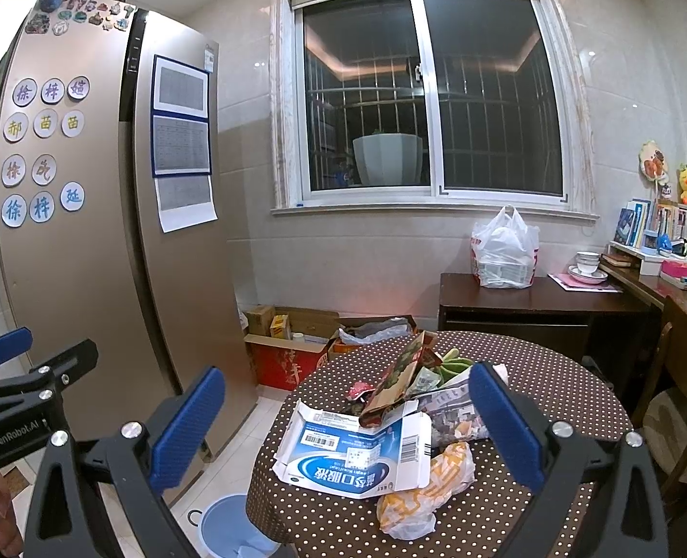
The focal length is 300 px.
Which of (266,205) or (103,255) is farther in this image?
(266,205)

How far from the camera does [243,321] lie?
152.6cm

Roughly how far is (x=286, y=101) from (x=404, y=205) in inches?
32.84

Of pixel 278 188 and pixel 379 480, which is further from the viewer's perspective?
pixel 278 188

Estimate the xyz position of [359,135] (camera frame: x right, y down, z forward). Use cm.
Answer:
(8.4, -76.5, 145.8)

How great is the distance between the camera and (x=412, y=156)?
1426 millimetres

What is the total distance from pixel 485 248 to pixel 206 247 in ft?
3.56

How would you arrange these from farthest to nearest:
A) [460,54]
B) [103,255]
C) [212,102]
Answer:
[460,54], [212,102], [103,255]

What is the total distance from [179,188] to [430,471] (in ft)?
3.48

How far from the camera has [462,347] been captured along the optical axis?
56.8 cm

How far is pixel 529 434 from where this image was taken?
6.4cm

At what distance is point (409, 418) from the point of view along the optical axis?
1.011 feet

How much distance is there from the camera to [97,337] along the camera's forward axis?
0.60 metres

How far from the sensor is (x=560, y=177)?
3.677ft

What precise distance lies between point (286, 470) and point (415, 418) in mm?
169

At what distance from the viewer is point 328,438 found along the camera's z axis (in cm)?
34.4

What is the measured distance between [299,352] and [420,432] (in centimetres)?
120.0

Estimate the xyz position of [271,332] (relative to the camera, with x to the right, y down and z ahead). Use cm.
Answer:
(-36.9, 27.5, 148.2)

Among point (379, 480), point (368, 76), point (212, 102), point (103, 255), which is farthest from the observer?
point (368, 76)

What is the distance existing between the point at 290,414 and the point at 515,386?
373 mm

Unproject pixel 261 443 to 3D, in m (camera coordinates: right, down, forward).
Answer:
(-0.375, 0.745, 1.173)

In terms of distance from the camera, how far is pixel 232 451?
1.11 meters

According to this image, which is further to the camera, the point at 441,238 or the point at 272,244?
the point at 272,244
